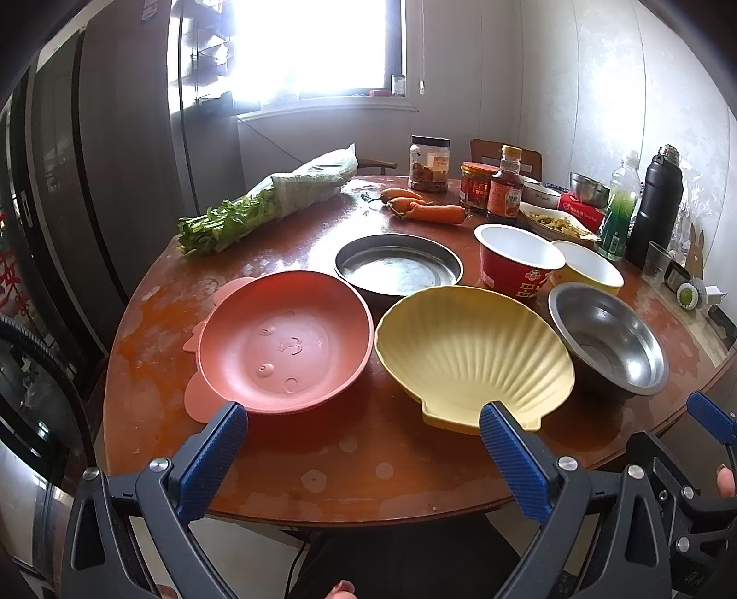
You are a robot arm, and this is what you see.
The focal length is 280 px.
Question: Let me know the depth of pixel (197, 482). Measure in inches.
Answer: 2.5 in

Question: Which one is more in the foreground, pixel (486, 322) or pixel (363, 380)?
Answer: pixel (363, 380)

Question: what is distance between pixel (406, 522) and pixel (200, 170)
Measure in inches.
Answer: 44.0 in

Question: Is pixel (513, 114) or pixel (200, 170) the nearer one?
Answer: pixel (200, 170)

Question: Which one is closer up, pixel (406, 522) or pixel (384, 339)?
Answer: pixel (406, 522)

